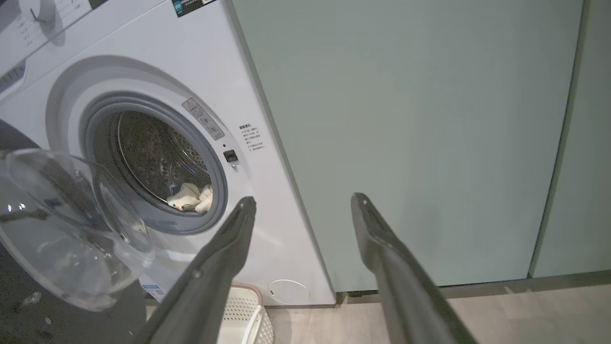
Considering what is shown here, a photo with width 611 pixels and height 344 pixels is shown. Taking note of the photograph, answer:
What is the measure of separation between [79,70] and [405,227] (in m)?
0.637

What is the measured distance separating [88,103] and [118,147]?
0.152m

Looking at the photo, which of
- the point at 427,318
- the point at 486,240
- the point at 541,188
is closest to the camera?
the point at 427,318

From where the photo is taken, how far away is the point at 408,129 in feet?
1.130

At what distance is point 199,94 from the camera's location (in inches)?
14.08

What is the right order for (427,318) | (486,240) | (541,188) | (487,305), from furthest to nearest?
(487,305) → (486,240) → (541,188) → (427,318)

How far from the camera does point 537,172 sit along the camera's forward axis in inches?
13.82

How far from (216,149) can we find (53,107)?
329 mm

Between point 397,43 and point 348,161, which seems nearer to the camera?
point 397,43

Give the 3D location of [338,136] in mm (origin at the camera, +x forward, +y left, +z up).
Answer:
(363, -52, 54)

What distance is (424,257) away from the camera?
473 mm

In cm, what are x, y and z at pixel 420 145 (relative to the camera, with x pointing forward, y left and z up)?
(35.4, -17.7, 4.0)

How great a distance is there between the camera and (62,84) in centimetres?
39.2

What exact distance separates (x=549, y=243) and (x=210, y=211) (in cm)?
68.0

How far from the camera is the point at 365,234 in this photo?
3.22 inches

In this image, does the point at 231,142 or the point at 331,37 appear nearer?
the point at 331,37

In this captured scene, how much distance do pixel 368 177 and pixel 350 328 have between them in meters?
0.405

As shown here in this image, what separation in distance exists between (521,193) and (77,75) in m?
0.781

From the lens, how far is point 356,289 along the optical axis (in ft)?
1.794

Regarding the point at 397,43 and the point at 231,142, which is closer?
the point at 397,43

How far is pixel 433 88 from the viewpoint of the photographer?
31.2 centimetres

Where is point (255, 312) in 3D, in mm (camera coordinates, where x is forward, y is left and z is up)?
(487, 103, -298)

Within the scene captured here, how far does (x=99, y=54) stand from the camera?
1.150 ft
